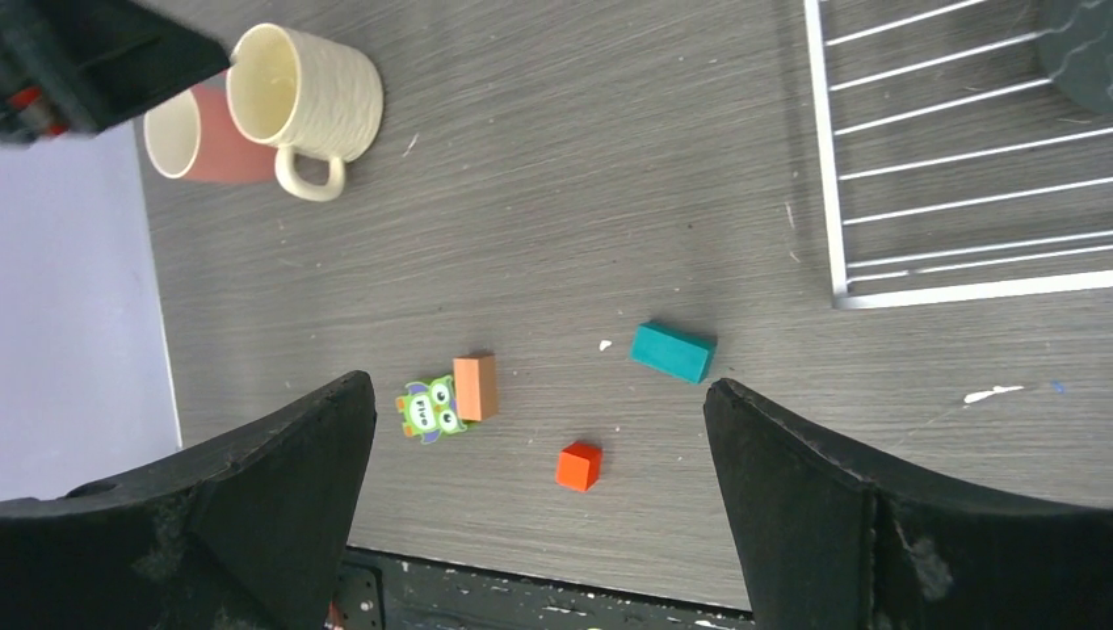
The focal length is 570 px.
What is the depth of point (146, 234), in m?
0.694
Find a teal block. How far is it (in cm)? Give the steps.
Pixel: (677, 353)
Edges: (634, 340), (709, 364)
Size in pixels = √((709 - 634)² + (364 - 340)²) = 79 px
Actual size ≈ 5.1 cm
Depth = focal length × actual size / size in pixels = 570 × 5.1 / 79 = 36.8 cm
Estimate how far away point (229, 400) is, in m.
0.649
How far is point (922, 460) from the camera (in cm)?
33.2
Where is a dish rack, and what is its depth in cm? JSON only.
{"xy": [964, 164], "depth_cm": 30.8}
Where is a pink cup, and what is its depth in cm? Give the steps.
Pixel: (198, 150)
Edges: (206, 180), (212, 88)
Size in pixels = √((212 - 206)² + (180 - 88)²) = 92 px
Actual size ≈ 7.6 cm
Depth = focal length × actual size / size in pixels = 570 × 7.6 / 92 = 47.1 cm
